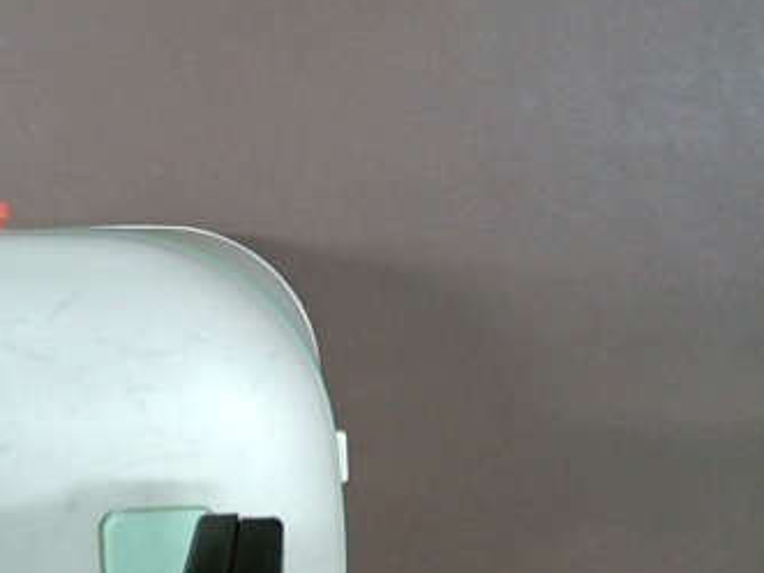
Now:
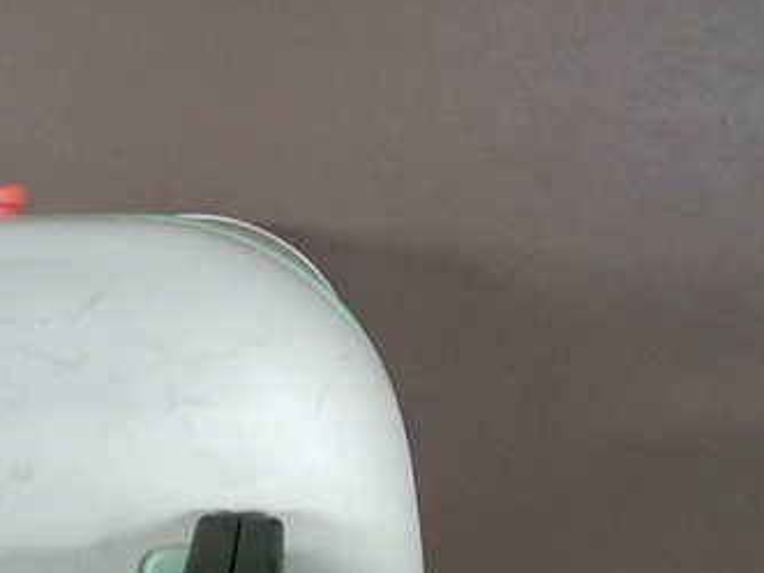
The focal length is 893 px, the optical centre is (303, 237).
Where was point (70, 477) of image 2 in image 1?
[42, 452]
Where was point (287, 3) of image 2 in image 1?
[265, 30]
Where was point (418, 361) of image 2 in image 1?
[382, 363]
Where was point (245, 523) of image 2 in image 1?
on the gripper
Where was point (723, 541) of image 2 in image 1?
[664, 537]
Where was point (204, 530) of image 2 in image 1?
on the gripper
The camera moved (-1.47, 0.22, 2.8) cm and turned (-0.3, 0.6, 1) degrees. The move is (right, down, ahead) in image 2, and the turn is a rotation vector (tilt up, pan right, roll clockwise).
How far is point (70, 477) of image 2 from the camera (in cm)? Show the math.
In image 1: (42, 452)
Lens distortion: small
Corrected for the turn = (42, 452) rotated by (0.3, -0.6, -1) degrees = (36, 452)
Parallax in x = 36 - 70 = -34 px
Pixels from centre = 36 - 303 = -267 px
Depth = (focal length * move right - pixels from centre * move ahead) / parallax = (893 * (-1.47) - (-267) * 2.8) / (-34) = (-1312.71 - (-747.6)) / (-34) = -565.11 / (-34) = 16.6 cm
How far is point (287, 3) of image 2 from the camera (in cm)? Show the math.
In image 1: (265, 30)
Lens distortion: small
Corrected for the turn = (265, 30) rotated by (0.3, -0.6, -1) degrees = (252, 26)
Parallax in x = 252 - 287 = -35 px
Pixels from centre = 252 - 303 = -51 px
Depth = (focal length * move right - pixels from centre * move ahead) / parallax = (893 * (-1.47) - (-51) * 2.8) / (-35) = (-1312.71 - (-142.8)) / (-35) = -1169.91 / (-35) = 33.4 cm
